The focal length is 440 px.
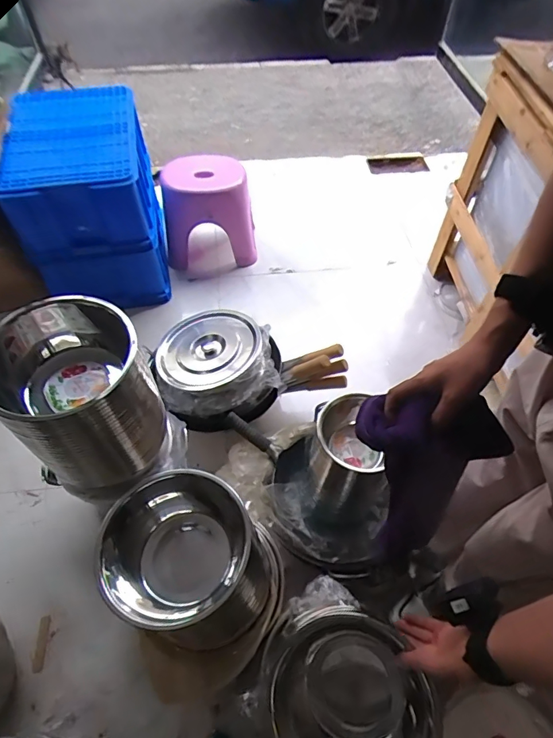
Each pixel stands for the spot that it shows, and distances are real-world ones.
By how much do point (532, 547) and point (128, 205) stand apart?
133.9cm

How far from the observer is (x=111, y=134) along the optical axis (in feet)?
4.67

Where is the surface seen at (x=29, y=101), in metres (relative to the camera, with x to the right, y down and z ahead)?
(-0.798, -0.860, 1.491)

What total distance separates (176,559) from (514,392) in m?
0.62

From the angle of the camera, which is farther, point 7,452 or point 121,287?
point 121,287

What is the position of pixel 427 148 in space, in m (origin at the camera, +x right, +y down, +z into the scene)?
(0.836, -1.216, 2.501)

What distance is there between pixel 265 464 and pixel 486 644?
0.72 meters

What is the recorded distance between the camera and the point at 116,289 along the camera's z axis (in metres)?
1.56

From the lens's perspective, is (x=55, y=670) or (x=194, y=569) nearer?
(x=194, y=569)

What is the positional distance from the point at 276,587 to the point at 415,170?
2.05 metres

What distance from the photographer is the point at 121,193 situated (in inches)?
52.95

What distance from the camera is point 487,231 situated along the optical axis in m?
1.40

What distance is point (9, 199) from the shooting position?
4.105 ft

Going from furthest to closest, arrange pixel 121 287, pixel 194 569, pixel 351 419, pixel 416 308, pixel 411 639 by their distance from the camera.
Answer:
1. pixel 416 308
2. pixel 121 287
3. pixel 351 419
4. pixel 194 569
5. pixel 411 639

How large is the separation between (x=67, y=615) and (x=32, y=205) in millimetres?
1095

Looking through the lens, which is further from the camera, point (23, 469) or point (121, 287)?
point (121, 287)

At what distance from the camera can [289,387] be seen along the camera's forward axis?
47.57 inches

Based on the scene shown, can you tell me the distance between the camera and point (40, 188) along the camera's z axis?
127.8 cm

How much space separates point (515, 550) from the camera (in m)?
0.60

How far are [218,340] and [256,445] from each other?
317 mm

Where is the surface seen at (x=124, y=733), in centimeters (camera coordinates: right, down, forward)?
(-32.8, 78.8, 93.4)

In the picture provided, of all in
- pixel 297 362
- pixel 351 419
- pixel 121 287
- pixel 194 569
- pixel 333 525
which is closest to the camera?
pixel 194 569

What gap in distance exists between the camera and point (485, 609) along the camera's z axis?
1.541ft
